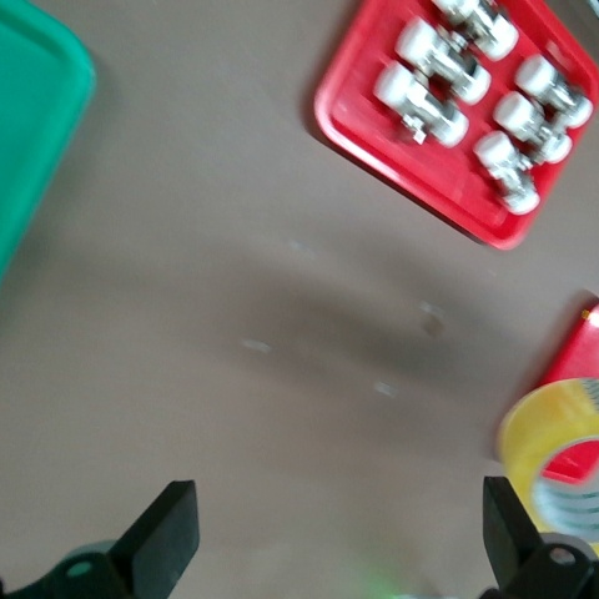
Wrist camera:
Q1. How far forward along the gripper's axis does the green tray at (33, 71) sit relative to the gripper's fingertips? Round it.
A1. 25 centimeters

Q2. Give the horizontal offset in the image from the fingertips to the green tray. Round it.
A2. left 27 centimeters

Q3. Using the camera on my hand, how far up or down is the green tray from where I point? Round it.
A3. up 23 centimeters

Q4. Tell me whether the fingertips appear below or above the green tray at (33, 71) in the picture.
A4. below

